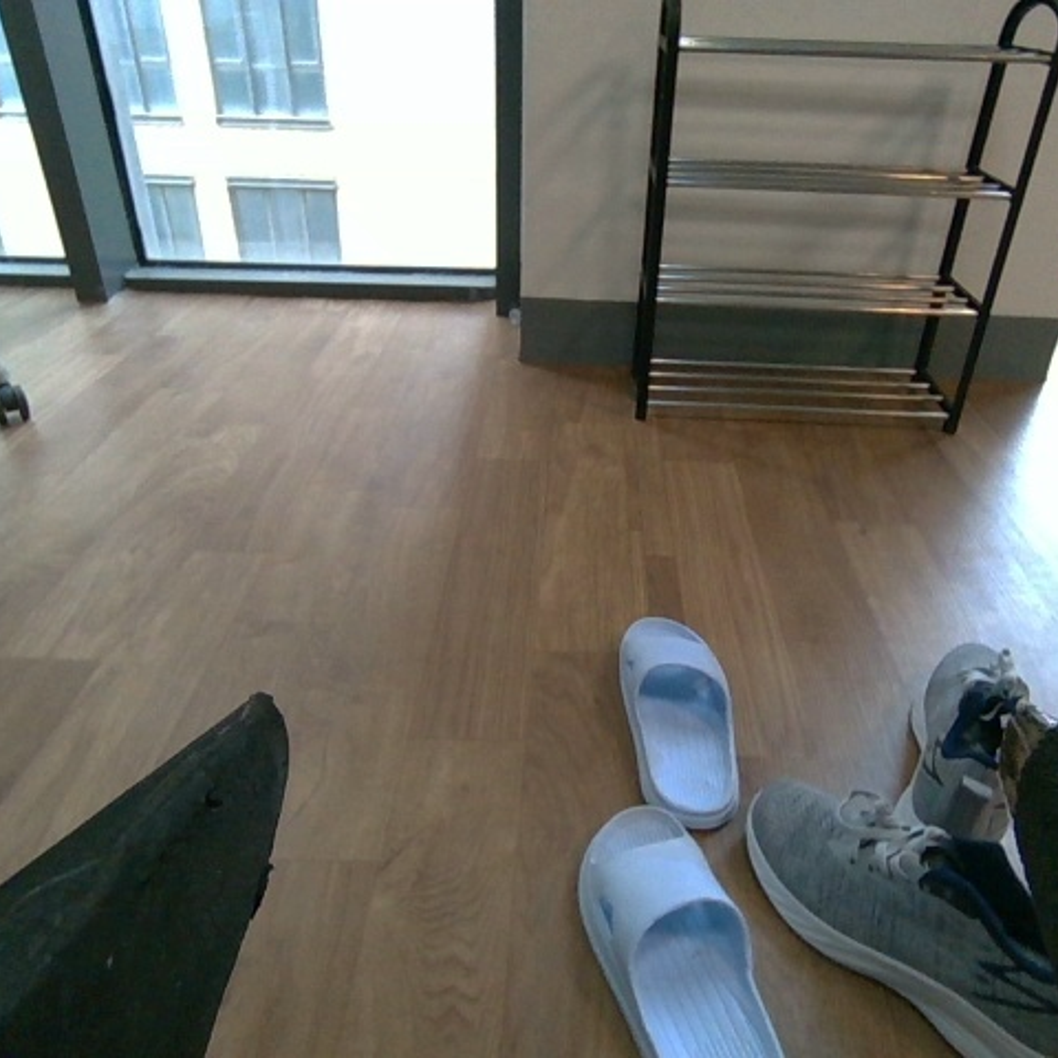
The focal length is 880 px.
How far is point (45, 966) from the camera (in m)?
0.061
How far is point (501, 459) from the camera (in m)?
1.222
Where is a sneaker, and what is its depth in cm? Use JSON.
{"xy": [918, 909], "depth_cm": 57.2}
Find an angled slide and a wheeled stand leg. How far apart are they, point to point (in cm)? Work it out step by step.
Angled slide: pixel (668, 935), depth ~ 57.5 cm
Wheeled stand leg: pixel (7, 397), depth ~ 135.2 cm
Gap across the image ~ 104.3 cm
Depth gap = 135.2 - 57.5 = 77.7 cm
Total distance = sqrt(gap across the image**2 + depth gap**2) = sqrt(104.3**2 + 77.7**2) = 130.1 cm
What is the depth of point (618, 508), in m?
1.105
